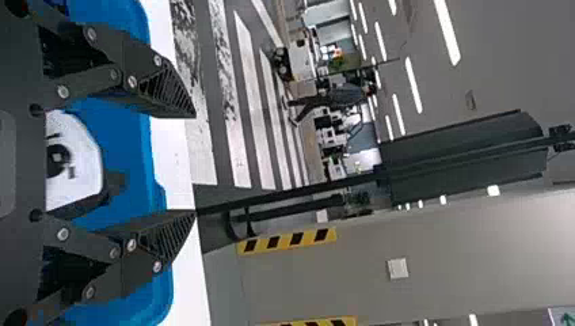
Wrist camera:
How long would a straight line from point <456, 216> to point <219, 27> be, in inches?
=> 105.4 inches
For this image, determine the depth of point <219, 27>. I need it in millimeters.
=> 2921 millimeters
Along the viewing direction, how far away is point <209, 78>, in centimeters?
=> 246.9 centimeters
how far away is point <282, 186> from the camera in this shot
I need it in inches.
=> 164.7 inches
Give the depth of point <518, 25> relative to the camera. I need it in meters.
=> 2.639 meters
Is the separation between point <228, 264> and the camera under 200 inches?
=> yep
